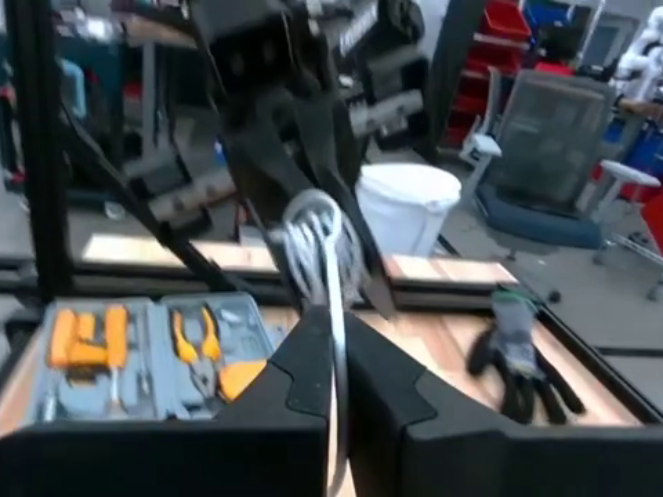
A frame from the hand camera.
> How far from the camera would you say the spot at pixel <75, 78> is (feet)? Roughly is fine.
6 feet.
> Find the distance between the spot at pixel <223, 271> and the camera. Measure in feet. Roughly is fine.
2 feet.
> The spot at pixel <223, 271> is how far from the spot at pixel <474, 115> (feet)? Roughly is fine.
13 feet.
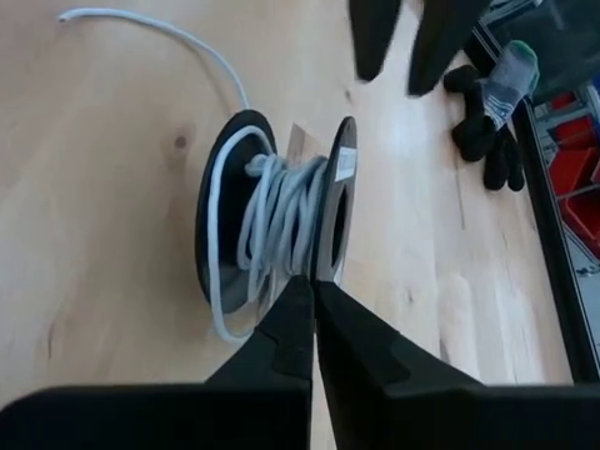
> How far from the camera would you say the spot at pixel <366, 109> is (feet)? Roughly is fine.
1 foot.
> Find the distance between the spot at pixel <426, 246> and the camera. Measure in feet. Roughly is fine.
1 foot.
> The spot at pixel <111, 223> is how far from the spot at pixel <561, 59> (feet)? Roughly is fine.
8 feet.
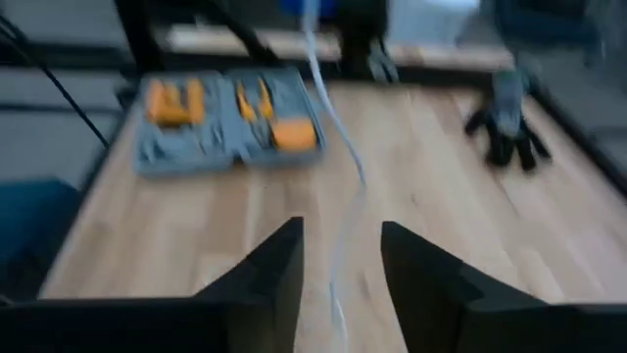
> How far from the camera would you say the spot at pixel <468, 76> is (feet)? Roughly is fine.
2 feet.
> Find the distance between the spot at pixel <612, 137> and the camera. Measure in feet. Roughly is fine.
6 feet.
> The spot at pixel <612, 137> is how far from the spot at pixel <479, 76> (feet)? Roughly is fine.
6 feet.
